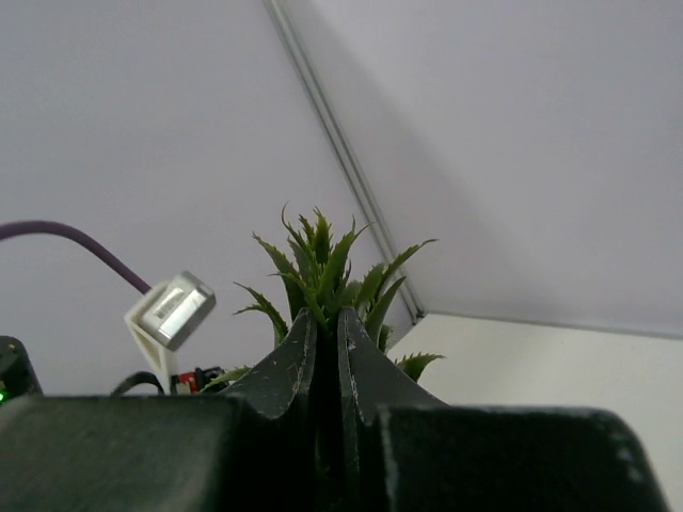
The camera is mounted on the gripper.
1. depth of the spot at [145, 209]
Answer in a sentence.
The depth is 68.2 cm.
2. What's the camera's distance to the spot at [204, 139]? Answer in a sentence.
It's about 73.9 cm away.
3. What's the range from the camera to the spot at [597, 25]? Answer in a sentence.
The depth is 47.6 cm.
